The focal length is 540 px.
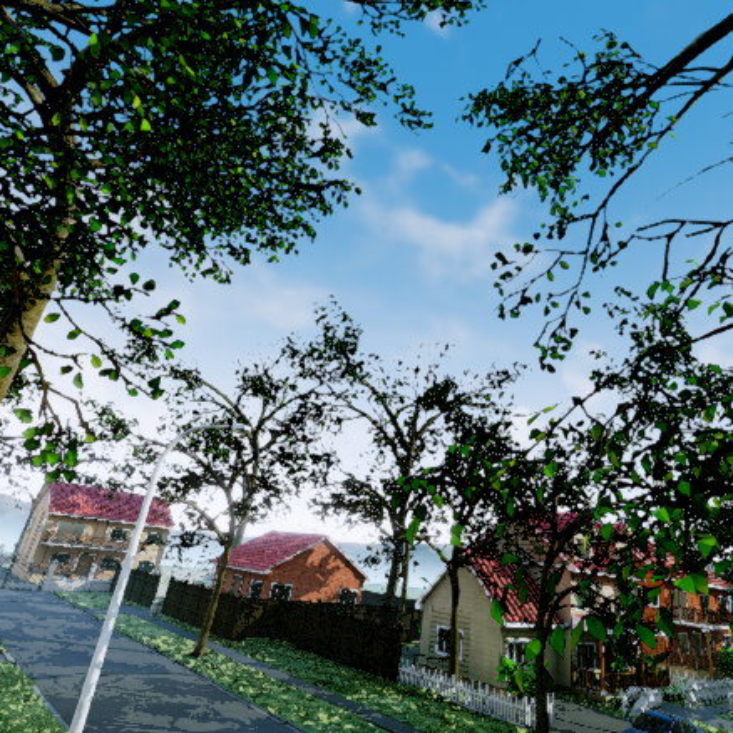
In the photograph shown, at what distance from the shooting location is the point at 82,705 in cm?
1451

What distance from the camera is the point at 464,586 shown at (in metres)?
31.8

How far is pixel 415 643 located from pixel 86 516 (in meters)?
41.1

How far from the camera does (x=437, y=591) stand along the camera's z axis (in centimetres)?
3329

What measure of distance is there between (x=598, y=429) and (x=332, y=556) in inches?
1960

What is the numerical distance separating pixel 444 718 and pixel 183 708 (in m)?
10.0

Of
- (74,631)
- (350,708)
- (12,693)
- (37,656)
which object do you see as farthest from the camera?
(74,631)

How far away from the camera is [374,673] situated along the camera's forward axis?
3006 cm

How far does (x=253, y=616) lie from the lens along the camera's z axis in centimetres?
3760

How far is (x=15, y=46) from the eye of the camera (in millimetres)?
9632

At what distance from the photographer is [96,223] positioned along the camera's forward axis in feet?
22.0

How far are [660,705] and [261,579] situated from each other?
3074 centimetres

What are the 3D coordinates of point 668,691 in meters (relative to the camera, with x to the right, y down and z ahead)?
(17.81, 18.70, 31.74)

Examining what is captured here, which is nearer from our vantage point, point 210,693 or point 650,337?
point 650,337

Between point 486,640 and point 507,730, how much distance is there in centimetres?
757

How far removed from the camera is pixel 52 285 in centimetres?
1868

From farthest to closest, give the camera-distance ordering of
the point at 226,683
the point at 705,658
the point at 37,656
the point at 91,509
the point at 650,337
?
the point at 91,509
the point at 705,658
the point at 37,656
the point at 226,683
the point at 650,337

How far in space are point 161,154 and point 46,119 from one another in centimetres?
791

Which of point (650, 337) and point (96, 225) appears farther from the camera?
point (650, 337)

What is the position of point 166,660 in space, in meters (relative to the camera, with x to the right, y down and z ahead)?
(-9.83, 14.61, 30.42)

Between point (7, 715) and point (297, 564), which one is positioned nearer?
point (7, 715)

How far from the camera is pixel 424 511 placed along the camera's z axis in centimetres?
454

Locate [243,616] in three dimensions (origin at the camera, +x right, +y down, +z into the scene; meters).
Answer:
(-7.45, 15.57, 37.23)
